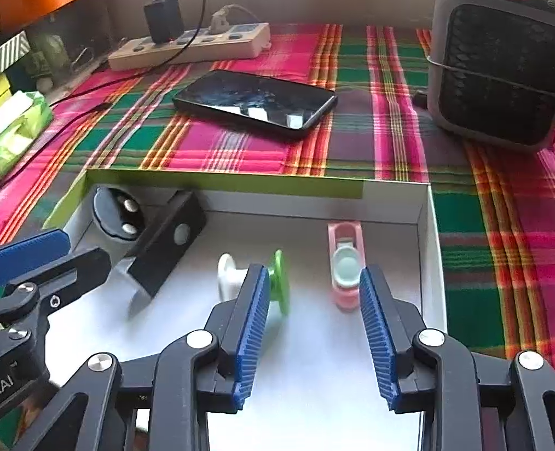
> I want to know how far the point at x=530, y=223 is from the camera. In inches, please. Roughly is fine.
7 inches.
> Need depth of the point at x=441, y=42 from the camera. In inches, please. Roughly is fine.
8 inches.
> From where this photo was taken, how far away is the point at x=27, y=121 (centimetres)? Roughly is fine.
33 centimetres.
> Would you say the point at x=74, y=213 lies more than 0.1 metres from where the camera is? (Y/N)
Y.
